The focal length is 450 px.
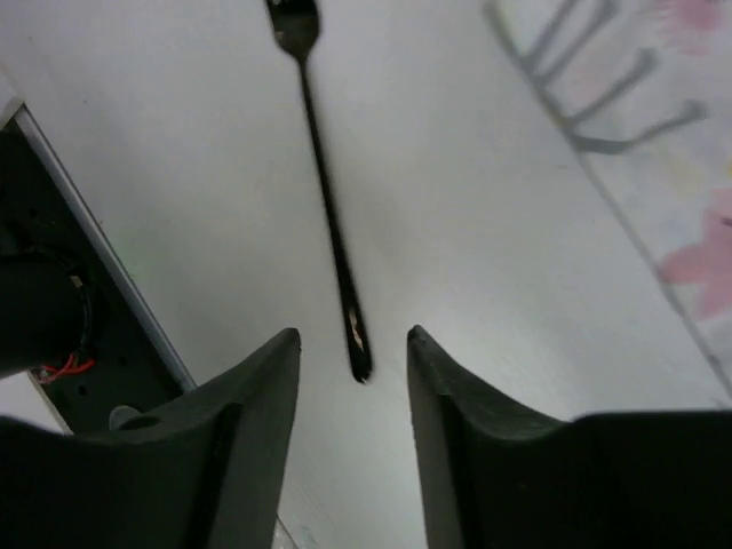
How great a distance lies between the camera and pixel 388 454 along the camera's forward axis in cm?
22.0

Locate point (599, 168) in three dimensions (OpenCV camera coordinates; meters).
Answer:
(0.088, -0.042, 0.171)

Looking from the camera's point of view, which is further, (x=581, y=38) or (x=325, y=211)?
(x=325, y=211)

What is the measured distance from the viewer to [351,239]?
0.676ft

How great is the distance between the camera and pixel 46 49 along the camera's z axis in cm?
24.0

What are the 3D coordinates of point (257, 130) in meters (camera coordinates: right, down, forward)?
(-0.051, -0.069, 0.210)

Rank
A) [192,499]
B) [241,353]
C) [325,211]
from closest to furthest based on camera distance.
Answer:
[192,499], [325,211], [241,353]

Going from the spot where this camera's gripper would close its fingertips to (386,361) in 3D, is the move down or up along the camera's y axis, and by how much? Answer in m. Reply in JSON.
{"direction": "down", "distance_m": 0.020}

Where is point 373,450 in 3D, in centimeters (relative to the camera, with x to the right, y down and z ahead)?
(0.3, 8.5, 22.2)

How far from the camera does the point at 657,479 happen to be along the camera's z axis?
30mm

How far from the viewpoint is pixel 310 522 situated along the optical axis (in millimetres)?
241

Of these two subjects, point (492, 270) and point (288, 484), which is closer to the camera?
point (492, 270)

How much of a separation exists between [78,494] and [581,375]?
0.186m

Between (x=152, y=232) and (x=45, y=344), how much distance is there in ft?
0.251

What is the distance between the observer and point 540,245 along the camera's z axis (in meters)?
0.182

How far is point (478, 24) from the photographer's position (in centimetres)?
17.6

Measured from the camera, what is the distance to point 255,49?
204mm

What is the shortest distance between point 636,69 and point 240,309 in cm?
19.9

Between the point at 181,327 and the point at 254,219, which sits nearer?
the point at 254,219

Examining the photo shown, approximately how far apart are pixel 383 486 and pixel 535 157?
0.169 m

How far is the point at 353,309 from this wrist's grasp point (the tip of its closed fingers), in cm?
6.2

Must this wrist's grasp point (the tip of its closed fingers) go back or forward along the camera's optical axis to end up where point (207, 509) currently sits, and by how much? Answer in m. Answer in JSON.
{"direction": "back", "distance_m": 0.085}

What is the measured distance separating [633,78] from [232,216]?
0.179m

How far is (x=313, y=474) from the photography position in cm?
23.5

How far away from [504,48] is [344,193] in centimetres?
8.7

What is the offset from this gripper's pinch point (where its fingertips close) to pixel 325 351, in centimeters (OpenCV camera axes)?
(-1.6, 1.7, 7.1)

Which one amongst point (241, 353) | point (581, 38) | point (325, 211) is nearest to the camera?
point (581, 38)
